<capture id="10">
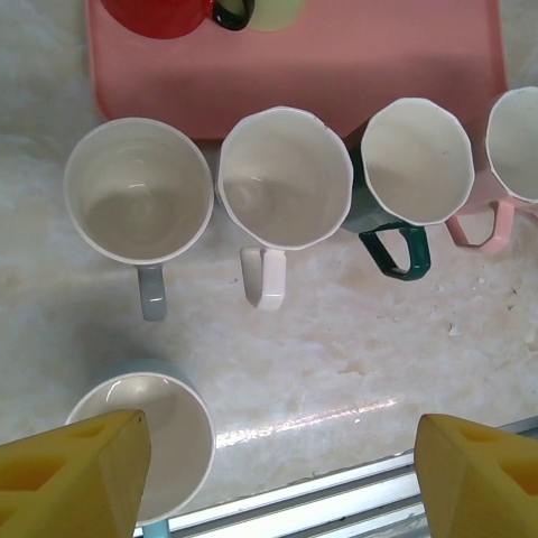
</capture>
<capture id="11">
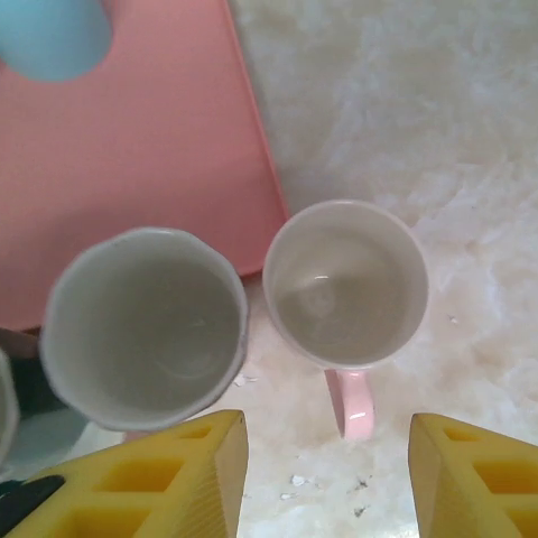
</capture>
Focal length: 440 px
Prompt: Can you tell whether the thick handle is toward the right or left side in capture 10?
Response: right

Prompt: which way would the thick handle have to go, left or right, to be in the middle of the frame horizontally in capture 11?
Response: left

